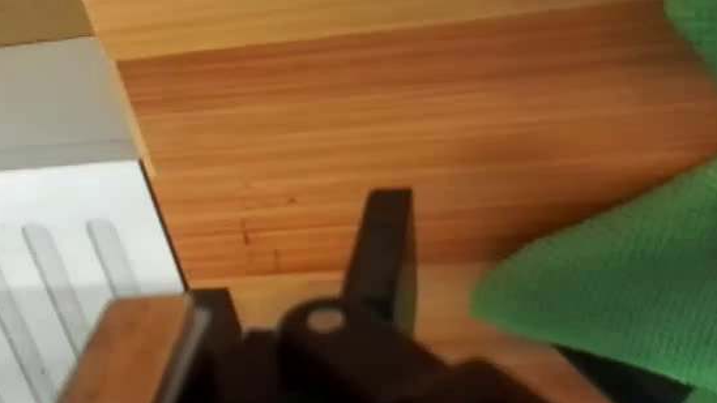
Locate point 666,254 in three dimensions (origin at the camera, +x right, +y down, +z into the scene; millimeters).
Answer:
(65, 12, 198)

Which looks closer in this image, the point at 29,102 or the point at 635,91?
the point at 635,91

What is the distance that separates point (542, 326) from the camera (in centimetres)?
21.8

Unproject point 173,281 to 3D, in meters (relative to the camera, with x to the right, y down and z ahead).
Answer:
(-0.047, 0.020, 0.263)

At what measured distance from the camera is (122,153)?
25.2 cm

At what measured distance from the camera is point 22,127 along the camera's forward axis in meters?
0.286

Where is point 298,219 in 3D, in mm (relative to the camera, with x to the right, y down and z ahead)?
(-14, 4, 241)

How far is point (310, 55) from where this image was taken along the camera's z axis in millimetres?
216

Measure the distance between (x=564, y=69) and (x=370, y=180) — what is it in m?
0.055

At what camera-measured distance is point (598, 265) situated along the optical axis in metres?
0.207

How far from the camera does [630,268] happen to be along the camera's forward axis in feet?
0.665

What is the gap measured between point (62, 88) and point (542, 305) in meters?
0.172

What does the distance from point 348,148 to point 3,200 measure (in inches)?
3.76

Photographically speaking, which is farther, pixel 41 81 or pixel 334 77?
pixel 41 81

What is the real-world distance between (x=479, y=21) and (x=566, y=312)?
6.8 cm

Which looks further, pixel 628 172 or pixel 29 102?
pixel 29 102

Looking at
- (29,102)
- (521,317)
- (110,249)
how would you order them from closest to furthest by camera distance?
(521,317)
(110,249)
(29,102)

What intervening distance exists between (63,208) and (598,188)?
0.136 metres

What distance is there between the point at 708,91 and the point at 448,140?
0.193 feet

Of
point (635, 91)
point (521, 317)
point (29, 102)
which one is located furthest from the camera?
point (29, 102)

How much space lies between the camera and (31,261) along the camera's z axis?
0.894 ft

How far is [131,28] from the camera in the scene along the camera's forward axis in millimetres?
225

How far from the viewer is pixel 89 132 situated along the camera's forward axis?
0.270 meters
